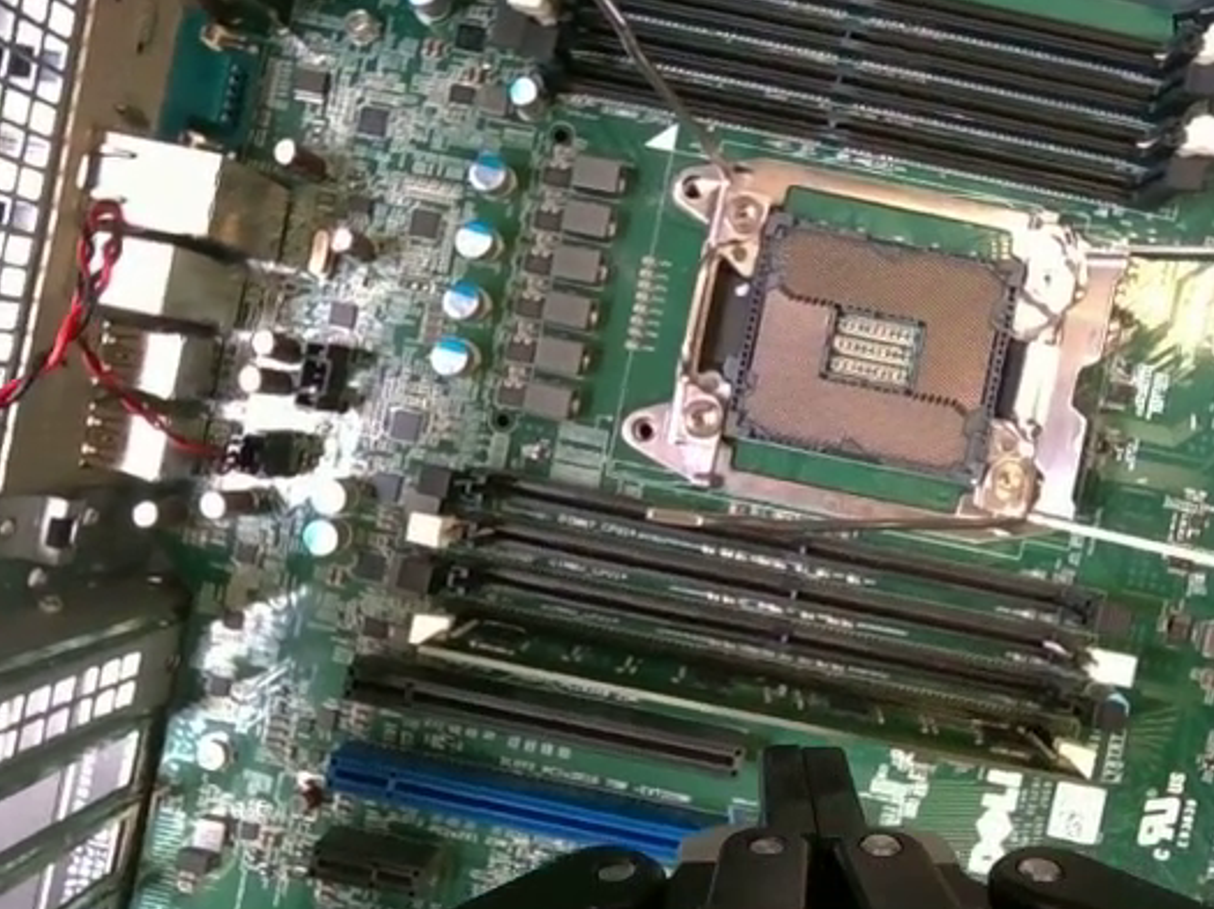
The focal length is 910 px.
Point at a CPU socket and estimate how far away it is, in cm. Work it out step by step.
Pixel: (889, 345)
Edge pixels: (747, 322), (1001, 373)
Size in pixels = √((1001 - 747)² + (373 - 322)²) = 259 px
Actual size ≈ 5.9 cm
Depth = focal length × actual size / size in pixels = 910 × 5.9 / 259 = 20.7 cm
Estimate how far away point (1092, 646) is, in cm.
19.5
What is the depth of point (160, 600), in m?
0.205
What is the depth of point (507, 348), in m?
0.208
